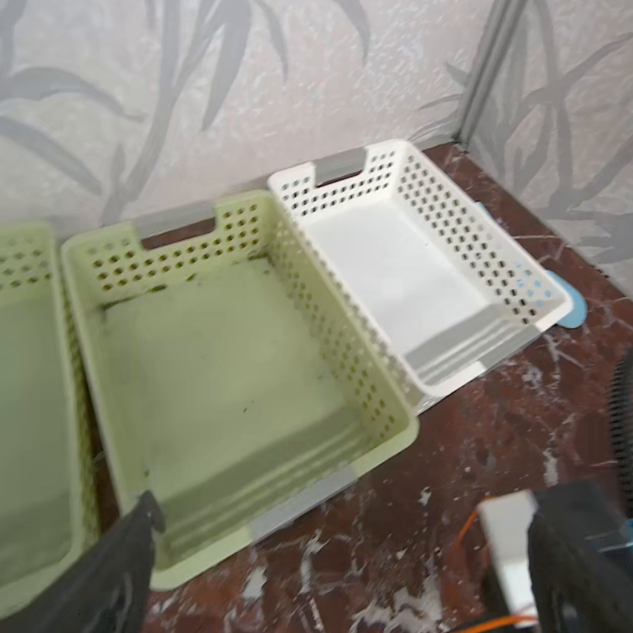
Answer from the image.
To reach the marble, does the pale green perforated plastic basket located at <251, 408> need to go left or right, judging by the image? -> right
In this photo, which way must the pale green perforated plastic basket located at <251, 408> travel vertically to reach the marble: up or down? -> down
